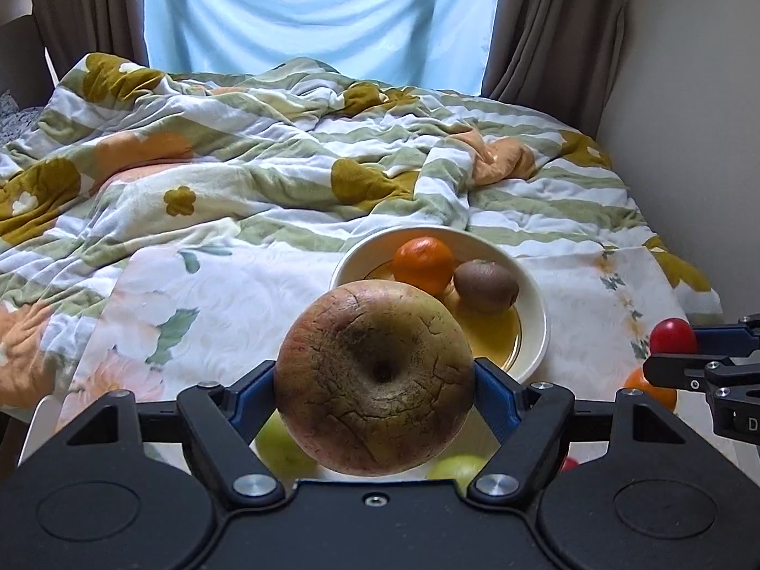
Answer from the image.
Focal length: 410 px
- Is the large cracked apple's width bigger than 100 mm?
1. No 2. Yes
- 1. No
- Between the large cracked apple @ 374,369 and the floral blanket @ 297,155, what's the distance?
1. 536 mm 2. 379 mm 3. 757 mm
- 3. 757 mm
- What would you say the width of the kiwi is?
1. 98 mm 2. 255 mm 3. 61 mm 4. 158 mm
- 3. 61 mm
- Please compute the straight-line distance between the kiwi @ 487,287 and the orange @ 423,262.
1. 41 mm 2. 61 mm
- 2. 61 mm
